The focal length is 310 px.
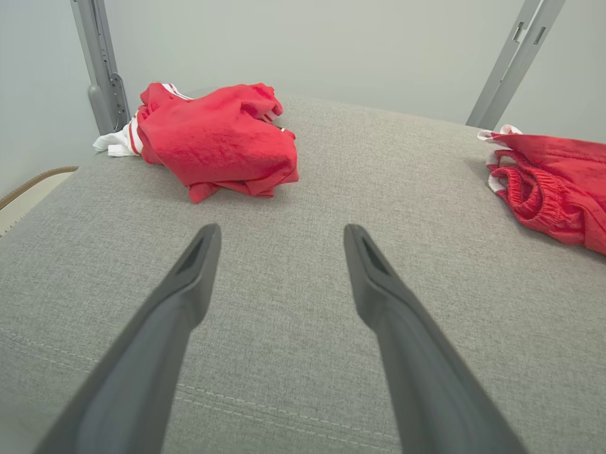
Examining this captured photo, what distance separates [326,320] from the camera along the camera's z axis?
0.223 metres

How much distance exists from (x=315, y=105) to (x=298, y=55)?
0.361m

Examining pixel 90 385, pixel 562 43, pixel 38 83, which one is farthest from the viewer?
pixel 562 43

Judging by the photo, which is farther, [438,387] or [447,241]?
[447,241]

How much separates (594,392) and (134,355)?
294 millimetres

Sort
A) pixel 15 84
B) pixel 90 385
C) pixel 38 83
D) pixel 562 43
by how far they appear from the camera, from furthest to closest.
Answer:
pixel 562 43 → pixel 38 83 → pixel 15 84 → pixel 90 385

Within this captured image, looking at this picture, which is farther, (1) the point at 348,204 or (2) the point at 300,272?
(1) the point at 348,204

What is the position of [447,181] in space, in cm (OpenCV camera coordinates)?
(15.8, -5.1, 35.2)

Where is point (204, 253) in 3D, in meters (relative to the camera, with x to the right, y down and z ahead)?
(-0.030, 0.008, 0.091)

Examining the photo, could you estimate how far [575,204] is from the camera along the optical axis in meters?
0.281

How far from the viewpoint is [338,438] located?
0.195 meters

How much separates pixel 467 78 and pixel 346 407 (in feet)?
2.616

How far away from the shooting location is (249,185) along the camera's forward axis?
10.62 inches

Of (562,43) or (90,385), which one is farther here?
(562,43)

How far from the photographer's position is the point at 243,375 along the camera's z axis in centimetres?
20.0

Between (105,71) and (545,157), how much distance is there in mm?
961

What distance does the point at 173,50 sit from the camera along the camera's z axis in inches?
30.15

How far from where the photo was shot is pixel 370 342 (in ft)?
0.718

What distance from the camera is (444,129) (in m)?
0.476

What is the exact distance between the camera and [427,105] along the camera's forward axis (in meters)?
0.792

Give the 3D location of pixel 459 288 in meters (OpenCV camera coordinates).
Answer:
(0.122, 0.048, 0.253)

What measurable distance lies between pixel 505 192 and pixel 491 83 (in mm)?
558

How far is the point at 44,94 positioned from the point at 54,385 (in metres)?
0.645
